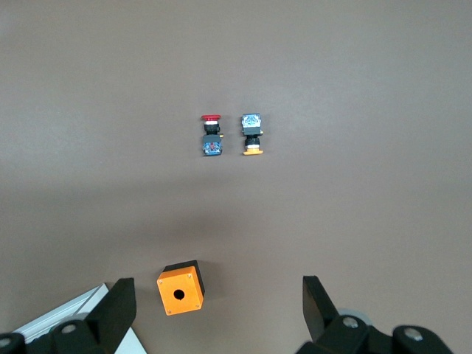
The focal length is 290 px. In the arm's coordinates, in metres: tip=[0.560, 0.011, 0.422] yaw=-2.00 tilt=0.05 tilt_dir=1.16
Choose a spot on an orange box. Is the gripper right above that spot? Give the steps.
Orange box: at (179, 282)
Spot straight below the gripper: (240, 183)
Gap right in the image ~ -0.117 m
Gap up in the image ~ -0.186 m
Image right, in the arm's axes = (cos(yaw), sin(yaw)) = (cos(-2.00), sin(-2.00)) = (-0.416, -0.909)
Image up, in the arm's axes = (-sin(yaw), cos(yaw)) = (0.909, -0.416)
Move = gap right * image right + gap up * image up = -0.117 * (-0.416, -0.909) + (-0.186) * (0.909, -0.416) = (-0.120, 0.184) m
New position = tip + move = (0.560, 0.011) + (-0.120, 0.184) = (0.440, 0.195) m
Length of the move = sqrt((-0.120)**2 + 0.184**2) = 0.220 m
Lined up (within 0.02 m)? 0.220 >= 0.02, so no
